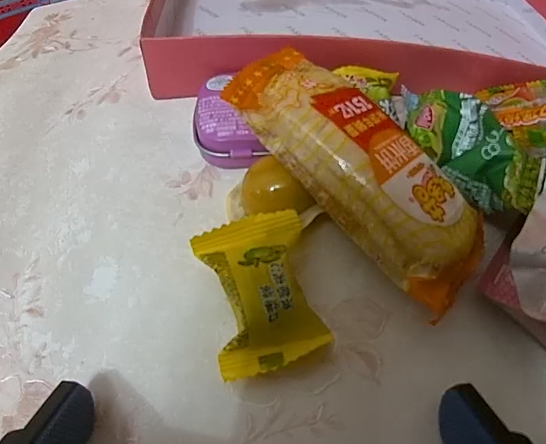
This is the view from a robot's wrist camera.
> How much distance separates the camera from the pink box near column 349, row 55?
17.4 centimetres
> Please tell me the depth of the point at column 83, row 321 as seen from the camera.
12.3 centimetres
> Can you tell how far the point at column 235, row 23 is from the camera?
23.5 centimetres
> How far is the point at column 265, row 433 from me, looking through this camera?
10.5 centimetres
